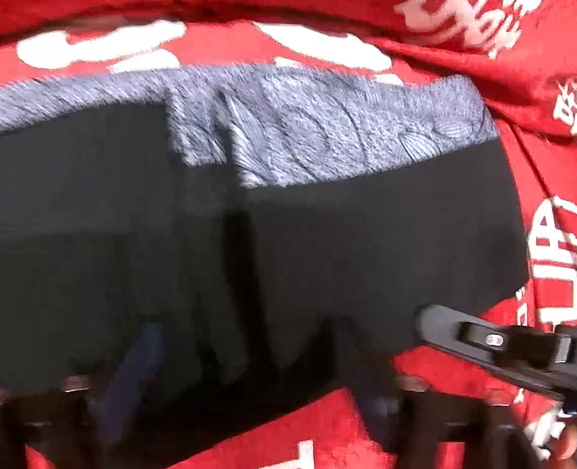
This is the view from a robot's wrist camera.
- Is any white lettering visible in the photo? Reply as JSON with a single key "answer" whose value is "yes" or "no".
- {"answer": "yes"}
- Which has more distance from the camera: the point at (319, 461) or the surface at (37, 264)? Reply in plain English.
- The point at (319, 461) lies farther out.
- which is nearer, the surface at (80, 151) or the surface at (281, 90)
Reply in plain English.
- The surface at (80, 151) is nearer.
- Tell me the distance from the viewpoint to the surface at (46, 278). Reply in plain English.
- Looks like 11.2 cm.
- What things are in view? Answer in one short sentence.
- A folded black fabric item with a patterned grey band, a red cloth with white print, and parts of a dark gripper are in view.
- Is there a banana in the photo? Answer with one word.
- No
